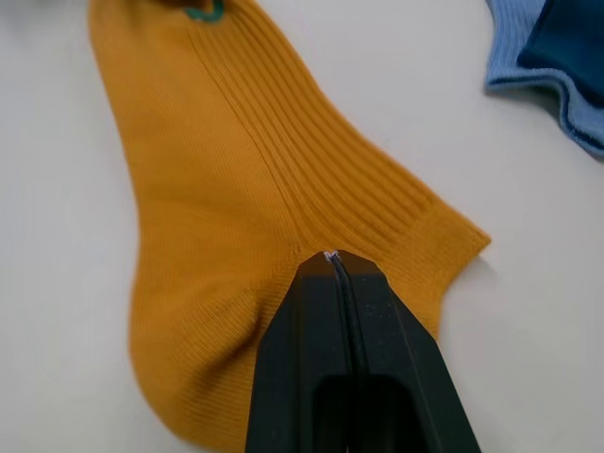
depth reading for the ribbed cuff located at column 414, row 227 - 4.2 inches
depth reading for point column 594, row 194 - 5.2 inches
depth reading for point column 44, row 53 - 5.9 inches
depth reading for point column 157, row 426 - 3.2 inches
depth reading for point column 122, row 340 - 3.6 inches
depth reading for point column 125, row 20 - 6.3 inches
Euclidean distance the ribbed cuff located at column 414, row 227 to point column 125, row 20 - 6.1 inches
point column 218, row 45 depth from viewpoint - 6.2 inches
